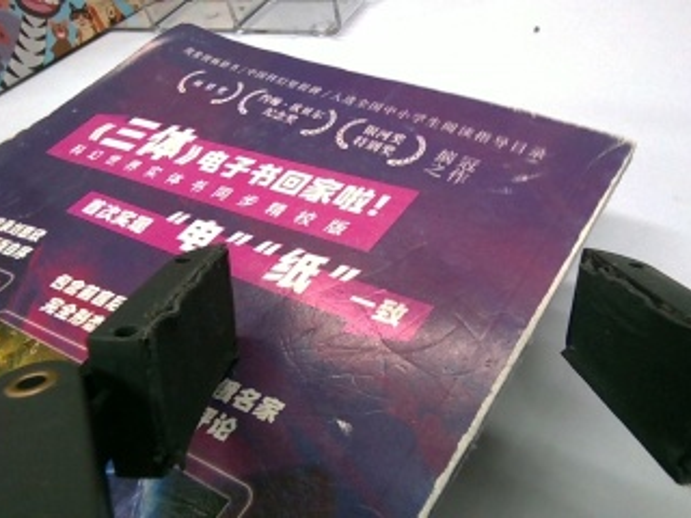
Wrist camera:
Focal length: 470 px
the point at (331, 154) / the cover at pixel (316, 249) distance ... 0.044 m
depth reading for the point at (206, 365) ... 0.081 m
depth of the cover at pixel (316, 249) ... 0.113 m
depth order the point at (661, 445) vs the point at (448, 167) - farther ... the point at (448, 167)
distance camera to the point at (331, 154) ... 0.145 m
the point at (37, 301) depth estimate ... 0.110 m
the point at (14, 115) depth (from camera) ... 0.311 m
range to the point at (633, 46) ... 0.223 m
